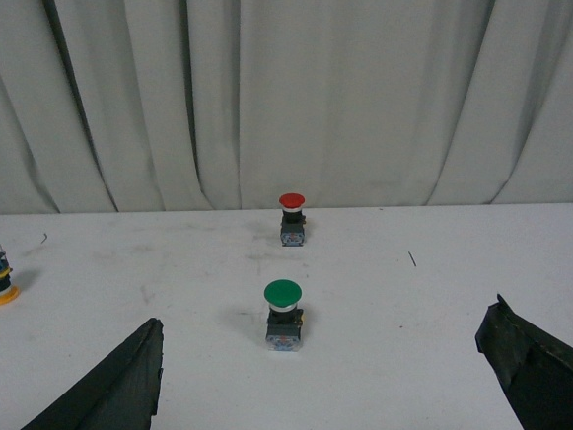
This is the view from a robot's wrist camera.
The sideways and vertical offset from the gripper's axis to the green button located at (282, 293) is 0.2 cm left and 18.3 cm down.
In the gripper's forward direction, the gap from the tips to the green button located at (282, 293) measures 23.6 cm.
